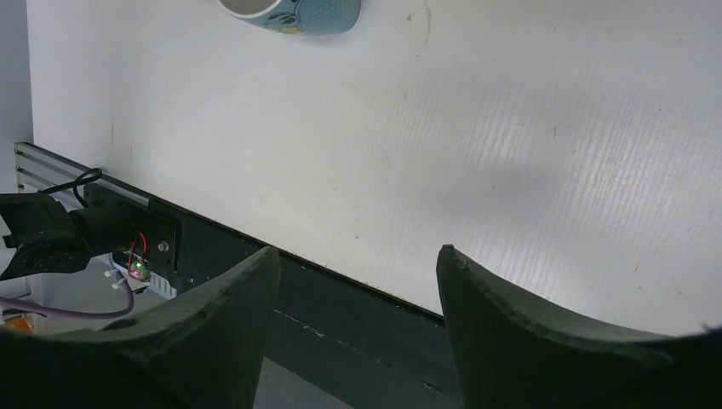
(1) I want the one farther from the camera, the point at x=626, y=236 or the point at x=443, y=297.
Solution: point at x=626, y=236
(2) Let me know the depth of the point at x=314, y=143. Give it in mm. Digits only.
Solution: 348
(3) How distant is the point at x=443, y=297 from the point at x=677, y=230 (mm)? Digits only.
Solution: 199
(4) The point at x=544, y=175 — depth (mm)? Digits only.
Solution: 265
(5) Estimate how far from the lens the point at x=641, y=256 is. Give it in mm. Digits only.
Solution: 247
